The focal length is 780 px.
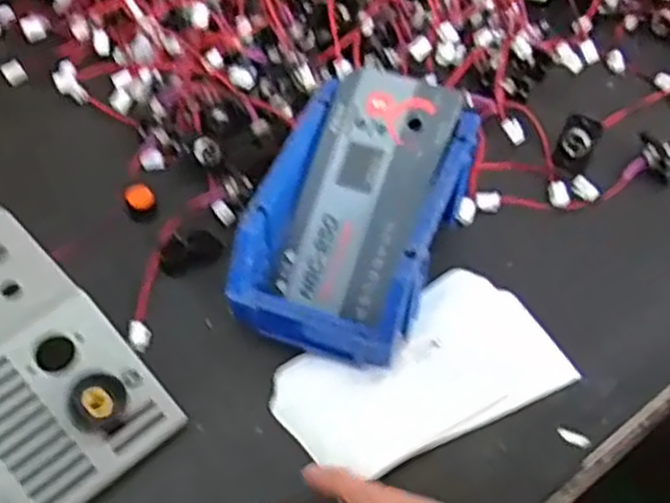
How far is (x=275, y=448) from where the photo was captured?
0.416 metres

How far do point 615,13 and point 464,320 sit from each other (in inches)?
13.75

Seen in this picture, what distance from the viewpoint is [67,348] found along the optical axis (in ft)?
1.319

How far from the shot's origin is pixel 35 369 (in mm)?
394

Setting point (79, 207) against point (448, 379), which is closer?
point (448, 379)

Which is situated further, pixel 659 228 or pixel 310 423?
pixel 659 228

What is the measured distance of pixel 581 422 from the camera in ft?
1.429

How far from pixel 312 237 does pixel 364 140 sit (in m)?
0.066

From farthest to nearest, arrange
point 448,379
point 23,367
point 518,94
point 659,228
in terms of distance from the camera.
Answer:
point 518,94 > point 659,228 > point 448,379 > point 23,367

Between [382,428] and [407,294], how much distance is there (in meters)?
0.075

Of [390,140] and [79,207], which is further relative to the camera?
[79,207]

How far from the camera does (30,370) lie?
393 mm

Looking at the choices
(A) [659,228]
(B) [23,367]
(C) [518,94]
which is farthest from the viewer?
(C) [518,94]

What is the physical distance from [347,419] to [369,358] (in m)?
0.038

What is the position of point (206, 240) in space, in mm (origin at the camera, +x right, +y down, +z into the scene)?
(-81, -6, 494)

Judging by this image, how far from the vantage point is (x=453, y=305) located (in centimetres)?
48.0

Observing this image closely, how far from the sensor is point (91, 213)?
25.14 inches

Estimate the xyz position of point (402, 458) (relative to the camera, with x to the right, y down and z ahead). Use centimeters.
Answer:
(3.6, 11.1, 41.0)

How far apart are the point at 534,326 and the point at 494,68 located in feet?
0.775

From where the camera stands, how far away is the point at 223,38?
0.592 metres

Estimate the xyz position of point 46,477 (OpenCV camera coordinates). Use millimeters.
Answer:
(-145, 113, 375)

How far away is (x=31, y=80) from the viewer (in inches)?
24.56

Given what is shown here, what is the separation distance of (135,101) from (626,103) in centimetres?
37.1
